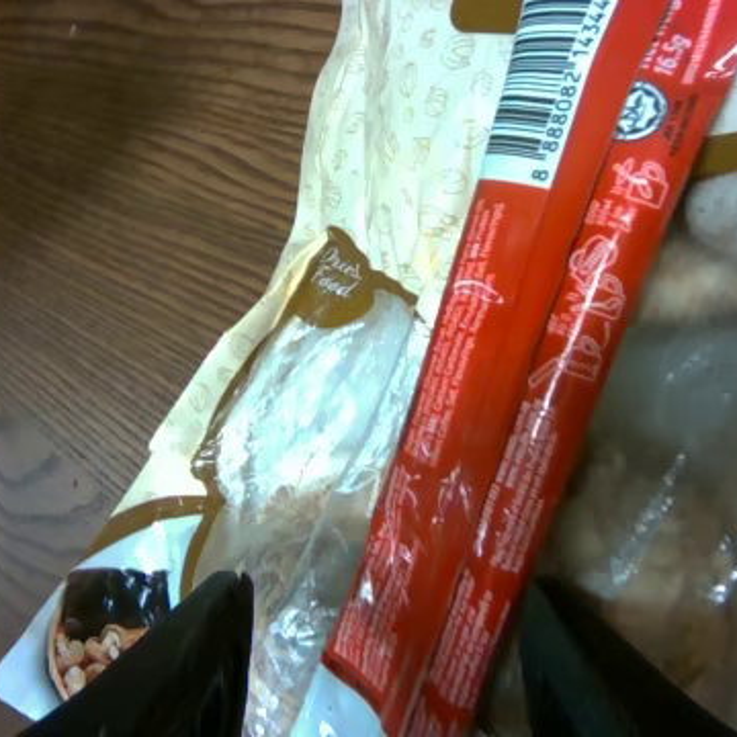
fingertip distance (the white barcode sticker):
3 in
